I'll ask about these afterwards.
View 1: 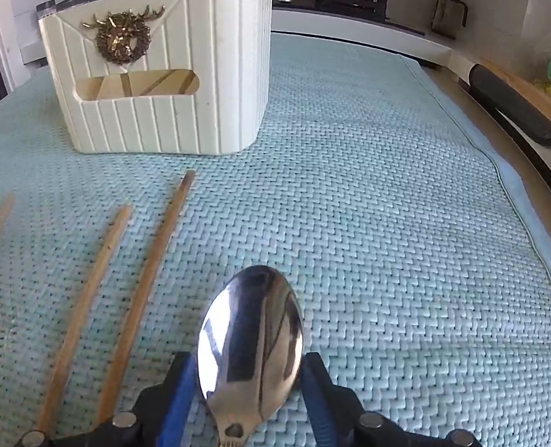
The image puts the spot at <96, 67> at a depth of 16.7 cm.
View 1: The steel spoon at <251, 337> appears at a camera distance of 10.3 cm.
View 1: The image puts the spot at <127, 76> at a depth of 17.5 cm.
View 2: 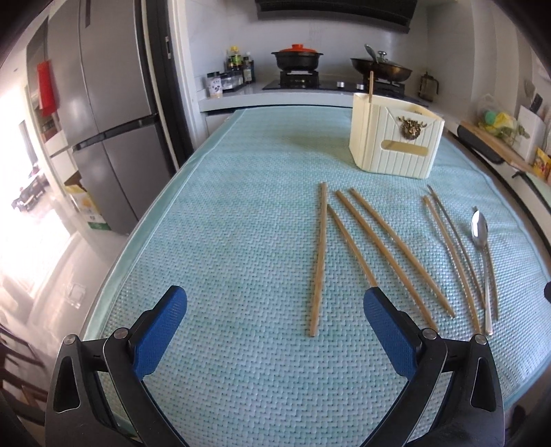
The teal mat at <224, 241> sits 24.6 cm from the camera.
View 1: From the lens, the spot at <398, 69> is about 46.5 cm away.
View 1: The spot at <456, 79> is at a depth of 51.8 cm.
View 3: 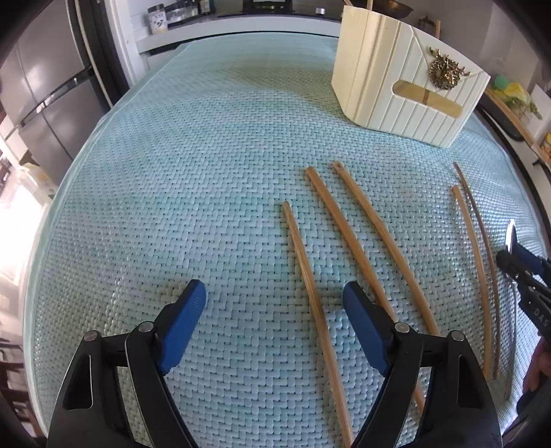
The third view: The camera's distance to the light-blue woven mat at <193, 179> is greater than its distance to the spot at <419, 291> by 4.3 cm.
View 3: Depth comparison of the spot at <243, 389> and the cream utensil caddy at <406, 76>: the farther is the cream utensil caddy at <406, 76>.
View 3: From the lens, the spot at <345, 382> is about 9.1 cm away.
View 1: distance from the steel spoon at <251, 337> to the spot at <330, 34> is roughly 62.5 cm
